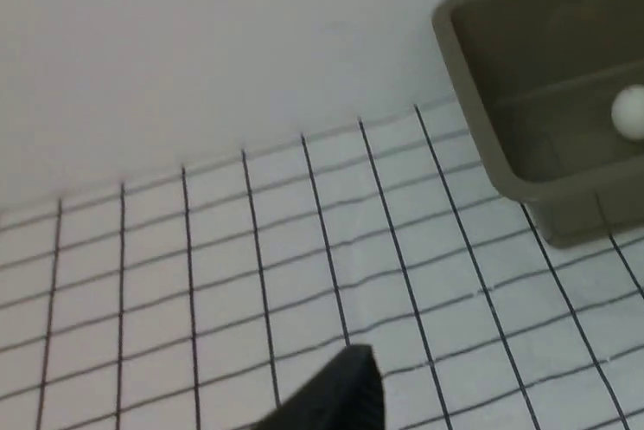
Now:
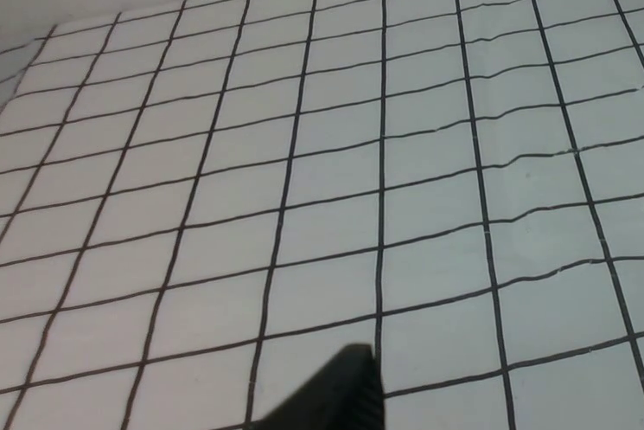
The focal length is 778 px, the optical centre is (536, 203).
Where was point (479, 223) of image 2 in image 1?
out of view
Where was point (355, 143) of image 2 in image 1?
[252, 366]
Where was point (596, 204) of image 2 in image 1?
[451, 417]
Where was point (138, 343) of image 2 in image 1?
out of view
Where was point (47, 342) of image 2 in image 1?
out of view
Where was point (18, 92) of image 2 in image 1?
out of view
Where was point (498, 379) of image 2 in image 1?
out of view
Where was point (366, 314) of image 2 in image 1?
out of view
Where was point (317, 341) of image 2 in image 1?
out of view
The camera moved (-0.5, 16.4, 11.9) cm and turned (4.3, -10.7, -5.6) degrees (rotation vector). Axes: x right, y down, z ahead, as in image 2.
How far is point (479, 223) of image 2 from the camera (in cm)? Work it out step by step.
In image 1: out of view, so can't triangulate
Estimated depth ≈ 34.9 cm
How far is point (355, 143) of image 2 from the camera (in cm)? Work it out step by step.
In image 1: (252, 366)
Lens distortion: small
Corrected for the turn = (252, 366) rotated by (-4.3, 10.7, 5.6) degrees = (388, 397)
Parallax in y = 397 − 143 = 254 px
Pixels from centre = 397 − 203 = 194 px
Depth = (focal length × move down − pixels from centre × move ahead) ÷ parallax = (778 × 16.4 − 194 × 11.9) ÷ 254 = (12759.2 − 2308.6) ÷ 254 = 10450.6 ÷ 254 = 41.1 cm
